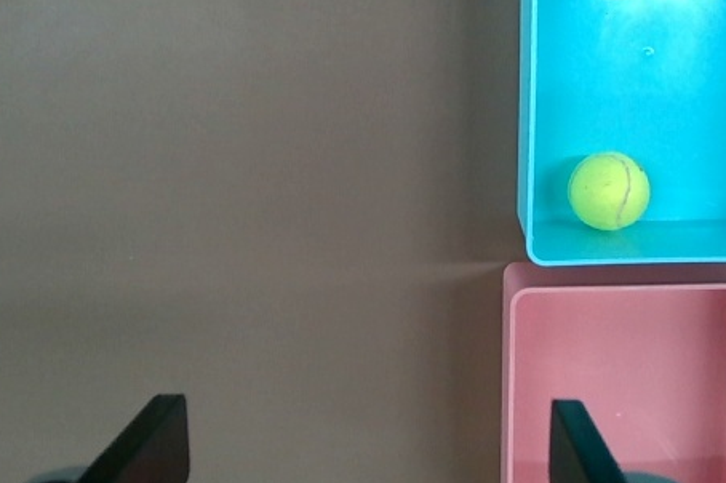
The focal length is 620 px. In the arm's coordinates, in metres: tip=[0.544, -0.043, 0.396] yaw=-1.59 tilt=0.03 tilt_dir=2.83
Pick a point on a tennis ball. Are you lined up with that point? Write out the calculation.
Tennis ball: at (608, 189)
Going straight down, the gripper lands at: (402, 192)
Error right in the picture ≈ 0.169 m
Error up in the picture ≈ 0.007 m
Picture right, in the arm's axes = (cos(yaw), sin(yaw)) = (cos(-1.59), sin(-1.59)) = (-0.019, -1.000)
Picture up, in the arm's axes = (-sin(yaw), cos(yaw)) = (1.000, -0.019)
Move = error right · picture right + error up · picture up = 0.169 · (-0.019, -1.000) + 0.007 · (1.000, -0.019) = (0.004, -0.169) m
Target = tip + move = (0.544, -0.043) + (0.004, -0.169) = (0.548, -0.212) m
Distance to move = √(0.004² + (-0.169)²) = 0.169 m
Lined up (within 0.02 m)? 0.169 ≥ 0.02, so no
